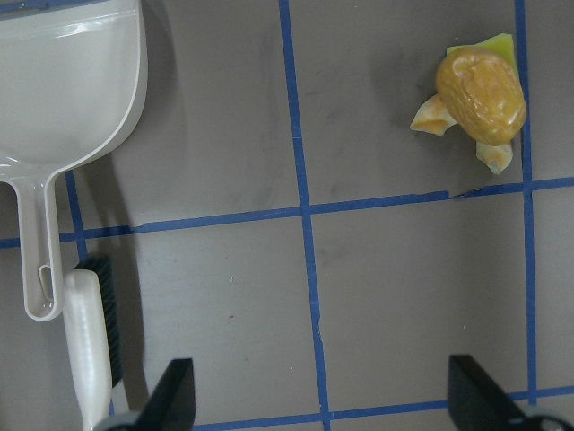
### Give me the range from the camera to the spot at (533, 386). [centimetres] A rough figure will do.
46 cm

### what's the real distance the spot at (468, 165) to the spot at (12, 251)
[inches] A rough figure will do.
19 in

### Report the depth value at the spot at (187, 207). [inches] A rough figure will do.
17 in

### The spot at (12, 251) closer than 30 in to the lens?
yes

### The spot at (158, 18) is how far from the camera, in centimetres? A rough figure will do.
42 cm

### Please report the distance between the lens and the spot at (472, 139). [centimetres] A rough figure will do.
43 cm

